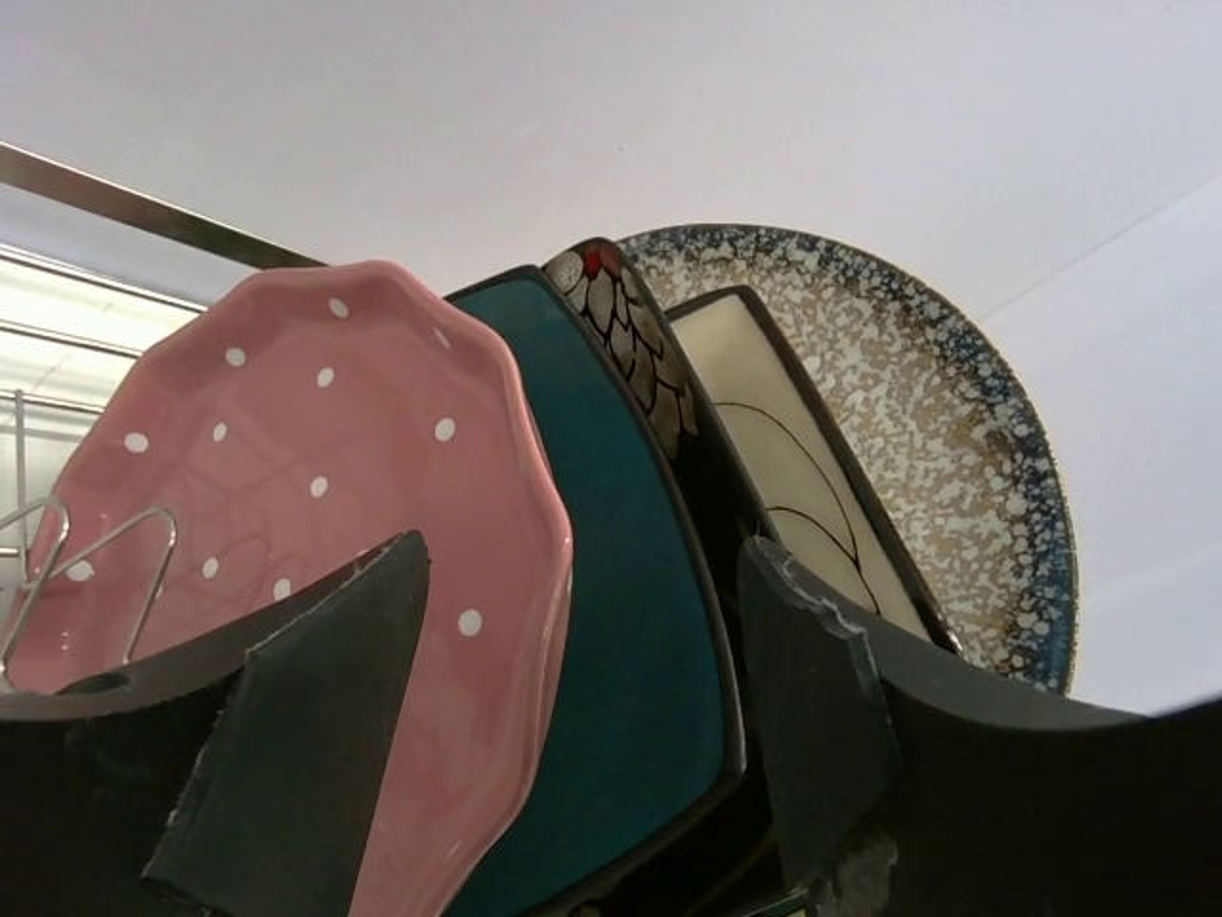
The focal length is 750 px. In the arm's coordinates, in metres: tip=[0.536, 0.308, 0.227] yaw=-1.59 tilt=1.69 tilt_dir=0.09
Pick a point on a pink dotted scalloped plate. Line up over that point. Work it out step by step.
Pink dotted scalloped plate: pixel (333, 411)
Spot straight below the gripper: (536, 586)
Gap right in the image: about -0.043 m
Gap up in the image: about 0.062 m
Image right, in the arm's axes = (cos(yaw), sin(yaw)) = (cos(-1.59), sin(-1.59)) = (-0.019, -1.000)
Image up, in the arm's axes = (-sin(yaw), cos(yaw)) = (1.000, -0.019)
Move = gap right * image right + gap up * image up = -0.043 * (-0.019, -1.000) + 0.062 * (1.000, -0.019) = (0.063, 0.042) m
Goal = tip + move = (0.536, 0.308) + (0.063, 0.042) = (0.599, 0.350) m
Distance to move = sqrt(0.063^2 + 0.042^2) = 0.076 m
Lined up already (within 0.02 m)? 0.076 >= 0.02, so no
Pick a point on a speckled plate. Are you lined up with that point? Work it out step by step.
Speckled plate: pixel (944, 430)
Spot straight below the gripper: (536, 586)
Gap right in the image: about 0.129 m
Gap up in the image: about 0.108 m
Image right, in the arm's axes = (cos(yaw), sin(yaw)) = (cos(-1.59), sin(-1.59)) = (-0.019, -1.000)
Image up, in the arm's axes = (-sin(yaw), cos(yaw)) = (1.000, -0.019)
Move = gap right * image right + gap up * image up = 0.129 * (-0.019, -1.000) + 0.108 * (1.000, -0.019) = (0.106, -0.131) m
Goal = tip + move = (0.536, 0.308) + (0.106, -0.131) = (0.642, 0.177) m
Distance to move = sqrt(0.106^2 + (-0.131)^2) = 0.169 m
Lined up (within 0.02 m)? 0.169 >= 0.02, so no
